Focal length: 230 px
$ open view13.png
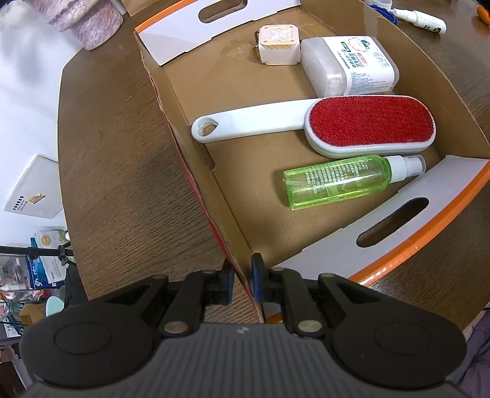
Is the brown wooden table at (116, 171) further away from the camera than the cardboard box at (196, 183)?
yes
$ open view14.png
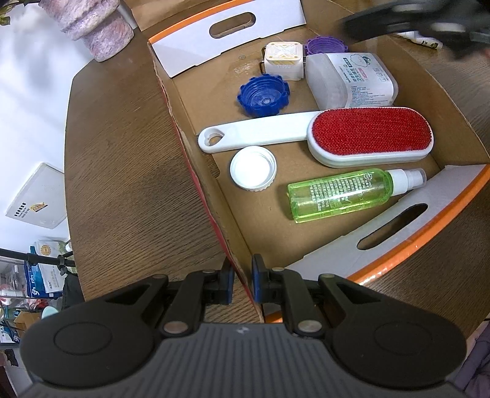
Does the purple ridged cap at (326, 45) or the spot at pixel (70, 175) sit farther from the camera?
the spot at pixel (70, 175)
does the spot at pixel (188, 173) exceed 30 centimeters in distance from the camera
no
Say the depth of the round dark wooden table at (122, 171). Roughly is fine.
26 centimeters
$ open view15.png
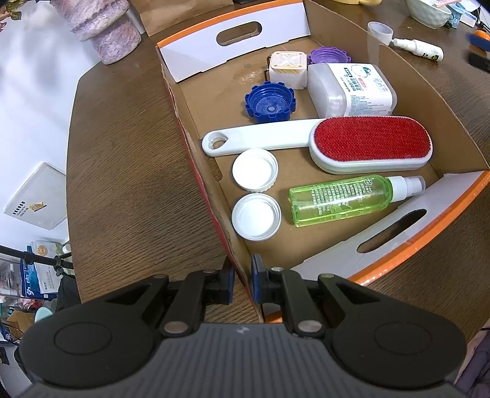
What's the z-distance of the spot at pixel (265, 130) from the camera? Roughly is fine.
21 centimeters
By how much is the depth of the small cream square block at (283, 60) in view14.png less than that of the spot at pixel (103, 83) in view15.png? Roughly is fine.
15 centimeters
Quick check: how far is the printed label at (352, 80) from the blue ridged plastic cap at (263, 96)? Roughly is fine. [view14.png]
9 centimeters
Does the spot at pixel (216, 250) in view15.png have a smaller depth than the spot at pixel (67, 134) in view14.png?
yes
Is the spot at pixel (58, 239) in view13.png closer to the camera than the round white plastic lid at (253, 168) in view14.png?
no
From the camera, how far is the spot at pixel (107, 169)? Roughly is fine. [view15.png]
27 centimeters
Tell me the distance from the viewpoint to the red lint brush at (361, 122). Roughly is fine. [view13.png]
16 centimeters
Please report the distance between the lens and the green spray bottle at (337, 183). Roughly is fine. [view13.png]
16 centimeters
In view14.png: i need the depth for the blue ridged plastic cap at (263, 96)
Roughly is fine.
22 centimeters
